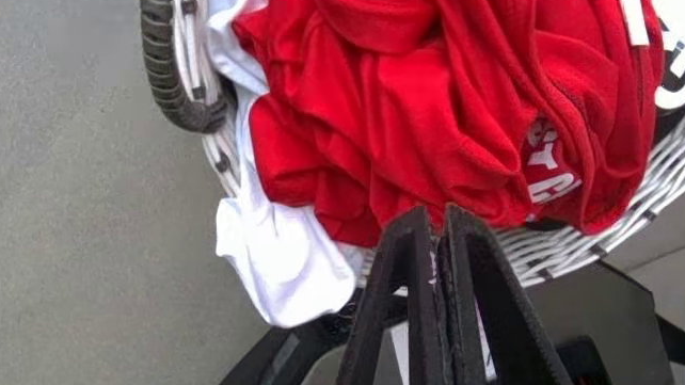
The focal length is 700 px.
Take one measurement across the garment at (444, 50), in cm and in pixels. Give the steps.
True size ≈ 19.3 cm
Opposite edges: (258, 61), (658, 38)
Size in pixels = √((658 - 258)² + (61 - 38)²) = 401 px
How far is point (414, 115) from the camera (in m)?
0.284
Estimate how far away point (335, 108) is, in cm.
30.6
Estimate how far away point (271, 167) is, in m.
0.324
